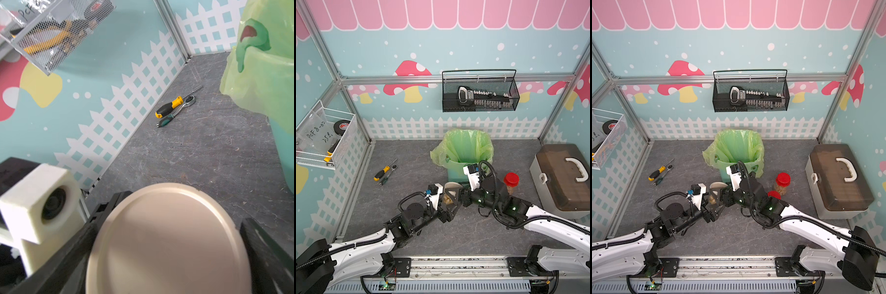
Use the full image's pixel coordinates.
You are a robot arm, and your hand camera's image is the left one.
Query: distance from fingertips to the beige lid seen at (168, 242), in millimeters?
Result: 11 mm.
